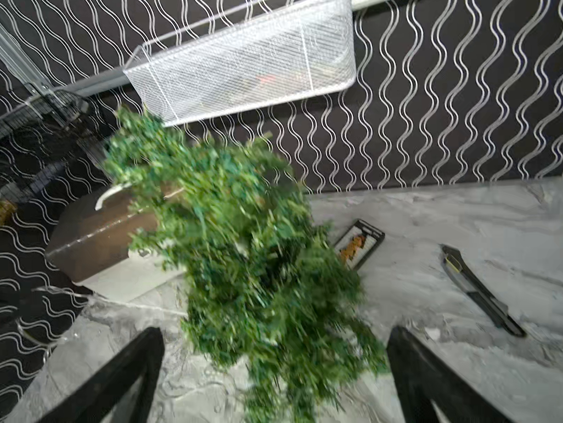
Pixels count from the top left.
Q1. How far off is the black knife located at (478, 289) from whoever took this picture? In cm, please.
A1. 39.8 cm.

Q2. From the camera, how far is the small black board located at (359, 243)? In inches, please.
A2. 20.1 in.

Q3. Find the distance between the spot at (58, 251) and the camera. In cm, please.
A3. 45.5 cm.

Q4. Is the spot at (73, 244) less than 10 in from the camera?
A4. Nope.

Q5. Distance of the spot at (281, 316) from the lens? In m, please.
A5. 0.196 m.

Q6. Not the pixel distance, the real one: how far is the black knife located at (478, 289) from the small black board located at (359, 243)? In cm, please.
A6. 20.5 cm.

